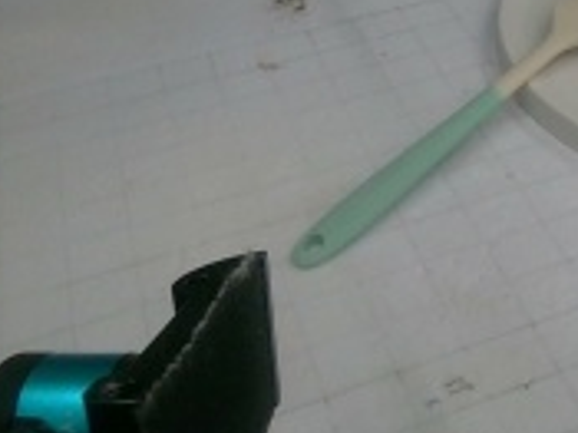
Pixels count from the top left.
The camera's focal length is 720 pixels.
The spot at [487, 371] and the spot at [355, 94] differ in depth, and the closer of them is the spot at [487, 371].
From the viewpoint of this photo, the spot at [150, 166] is 31.3 cm away.
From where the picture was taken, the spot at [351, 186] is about 28.2 cm away.
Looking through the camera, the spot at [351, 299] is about 24.5 cm away.
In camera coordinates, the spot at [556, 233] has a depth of 24.7 cm.
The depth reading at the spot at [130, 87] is 35.3 cm.
